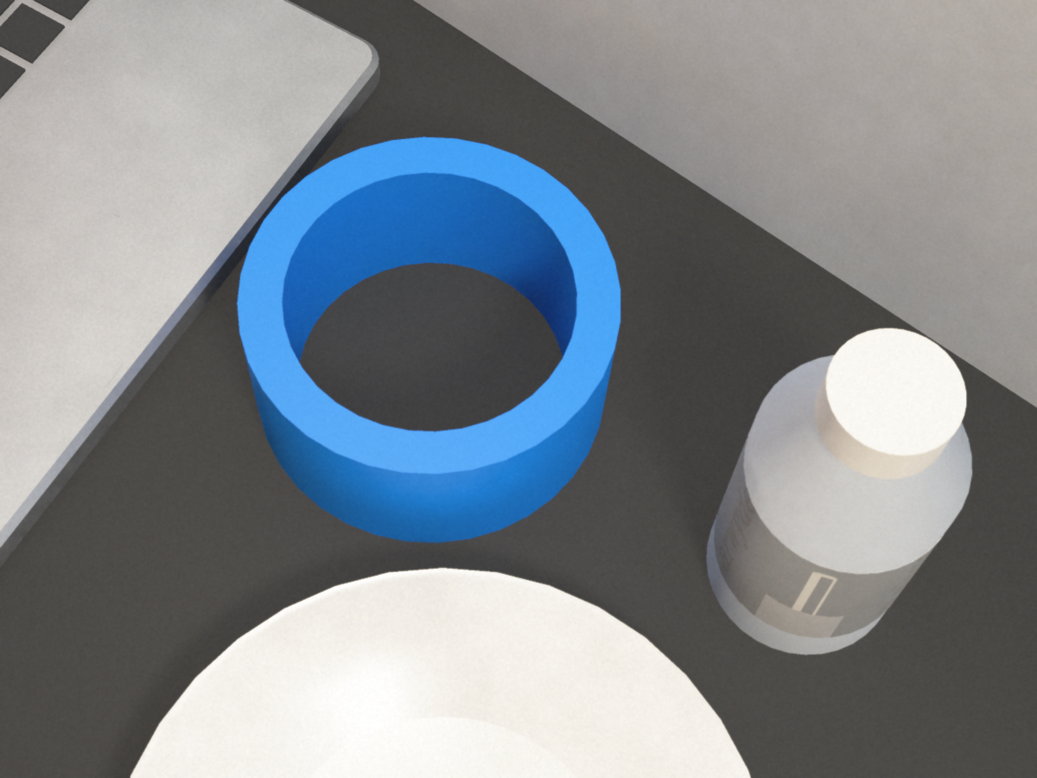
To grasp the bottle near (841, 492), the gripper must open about 5 cm.
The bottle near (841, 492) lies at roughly 37 cm from the camera.
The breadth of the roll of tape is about 10 cm.
